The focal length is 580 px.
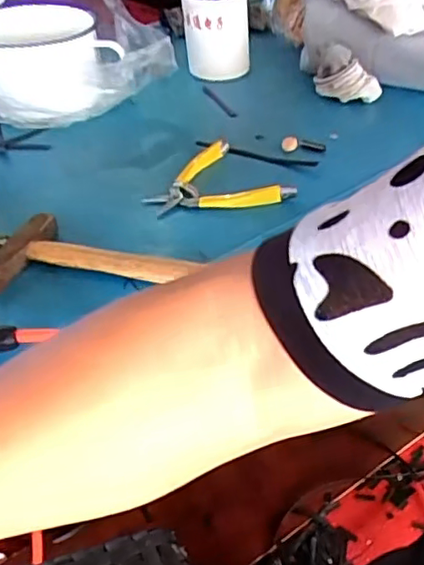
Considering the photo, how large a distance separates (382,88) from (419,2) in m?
0.099

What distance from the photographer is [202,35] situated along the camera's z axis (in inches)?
32.29

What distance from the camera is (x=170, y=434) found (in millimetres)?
227

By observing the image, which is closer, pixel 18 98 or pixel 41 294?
pixel 41 294

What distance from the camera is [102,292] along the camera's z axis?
0.502m

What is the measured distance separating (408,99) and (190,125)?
282 mm

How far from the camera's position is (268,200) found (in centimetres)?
58.1

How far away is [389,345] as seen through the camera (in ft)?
0.626

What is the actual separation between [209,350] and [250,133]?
526mm

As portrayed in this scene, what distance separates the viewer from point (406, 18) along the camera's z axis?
0.728 m

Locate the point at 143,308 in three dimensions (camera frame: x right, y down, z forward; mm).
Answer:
(-26, 11, 234)

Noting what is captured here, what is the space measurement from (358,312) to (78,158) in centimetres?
56.6

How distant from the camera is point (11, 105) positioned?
28.45 inches

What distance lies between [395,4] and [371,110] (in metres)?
0.118

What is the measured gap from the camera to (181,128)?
73.2 cm

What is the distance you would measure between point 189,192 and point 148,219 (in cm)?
5.6

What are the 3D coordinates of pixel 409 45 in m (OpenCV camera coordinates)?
(0.249, -0.292, 0.745)

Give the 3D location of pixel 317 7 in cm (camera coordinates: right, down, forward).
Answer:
(14.0, -34.9, 79.2)

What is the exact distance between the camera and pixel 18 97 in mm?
716

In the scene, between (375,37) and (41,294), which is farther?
(375,37)
